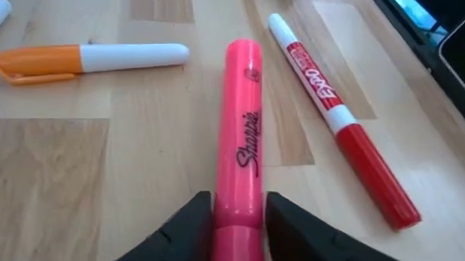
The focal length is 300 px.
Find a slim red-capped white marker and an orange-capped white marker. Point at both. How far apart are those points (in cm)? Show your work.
Slim red-capped white marker: at (358, 148), depth ≈ 12.9 cm
Orange-capped white marker: at (47, 63), depth ≈ 13.2 cm
Offset in the image plane ≈ 14.0 cm
Depth offset = 13.2 − 12.9 = 0.3 cm
Straight-line distance = √(offset in the image plane² + depth offset²) = √(14.0² + 0.3²) = 14.0 cm
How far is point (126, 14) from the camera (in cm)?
17.2
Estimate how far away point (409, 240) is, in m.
0.12
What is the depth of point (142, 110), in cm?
13.5
